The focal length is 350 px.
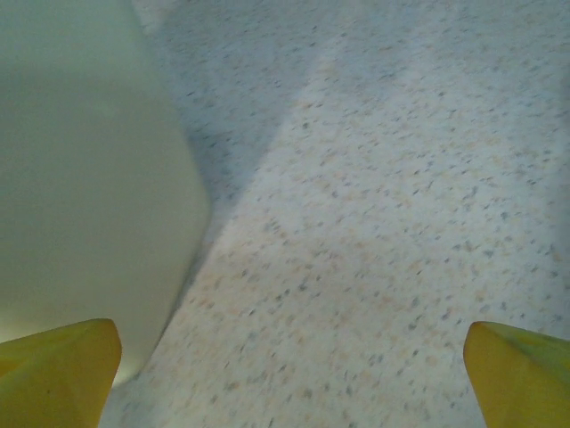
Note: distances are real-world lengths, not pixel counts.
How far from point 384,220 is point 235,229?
0.081 metres

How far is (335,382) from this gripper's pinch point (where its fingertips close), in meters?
0.069

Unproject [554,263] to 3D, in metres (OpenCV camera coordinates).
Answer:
(0.130, 0.024, 0.166)

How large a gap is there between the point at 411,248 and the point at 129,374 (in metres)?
0.146

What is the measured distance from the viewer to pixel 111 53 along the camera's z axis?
10.4 centimetres

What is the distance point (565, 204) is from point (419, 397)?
0.426 feet

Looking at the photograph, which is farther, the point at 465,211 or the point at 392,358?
the point at 465,211

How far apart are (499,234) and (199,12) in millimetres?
309

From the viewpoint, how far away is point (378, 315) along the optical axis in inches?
6.30

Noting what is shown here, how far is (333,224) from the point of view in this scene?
0.615 ft

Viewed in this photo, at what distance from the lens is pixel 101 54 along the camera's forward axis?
10.1cm

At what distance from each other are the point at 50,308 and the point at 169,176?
6.7 centimetres

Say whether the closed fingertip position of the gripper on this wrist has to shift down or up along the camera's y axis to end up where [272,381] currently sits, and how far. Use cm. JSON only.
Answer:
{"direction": "down", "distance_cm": 3.8}

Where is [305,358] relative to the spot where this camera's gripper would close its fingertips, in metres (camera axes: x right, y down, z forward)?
(0.008, 0.030, 0.060)

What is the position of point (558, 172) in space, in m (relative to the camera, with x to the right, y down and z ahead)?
(0.154, -0.023, 0.193)

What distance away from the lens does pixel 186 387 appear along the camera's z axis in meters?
0.150

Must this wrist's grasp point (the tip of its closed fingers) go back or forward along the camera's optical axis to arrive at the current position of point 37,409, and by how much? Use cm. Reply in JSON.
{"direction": "back", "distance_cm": 2.7}

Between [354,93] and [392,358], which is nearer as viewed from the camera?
[392,358]

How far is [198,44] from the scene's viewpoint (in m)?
0.292

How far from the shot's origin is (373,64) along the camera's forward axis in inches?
10.12

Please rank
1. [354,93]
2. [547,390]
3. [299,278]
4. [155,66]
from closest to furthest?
[547,390], [155,66], [299,278], [354,93]

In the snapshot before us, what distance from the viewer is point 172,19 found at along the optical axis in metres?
0.319

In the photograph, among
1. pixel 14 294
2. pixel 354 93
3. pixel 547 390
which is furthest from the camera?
pixel 354 93

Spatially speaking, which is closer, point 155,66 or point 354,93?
point 155,66

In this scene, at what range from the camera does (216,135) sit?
0.232 metres

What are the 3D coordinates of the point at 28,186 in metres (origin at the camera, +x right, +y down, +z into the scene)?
(-0.063, -0.007, 0.084)

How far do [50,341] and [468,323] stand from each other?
0.158 metres
